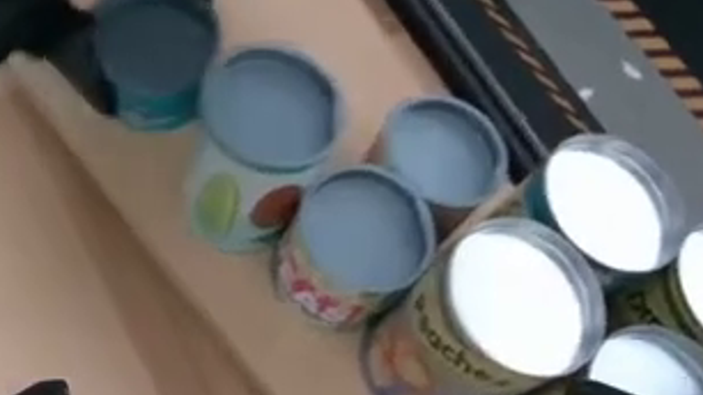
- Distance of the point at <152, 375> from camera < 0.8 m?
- Yes
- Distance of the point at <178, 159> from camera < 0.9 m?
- Yes
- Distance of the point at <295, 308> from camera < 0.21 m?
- No
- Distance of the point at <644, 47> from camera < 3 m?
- Yes
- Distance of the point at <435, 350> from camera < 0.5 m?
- Yes
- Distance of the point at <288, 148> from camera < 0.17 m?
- No
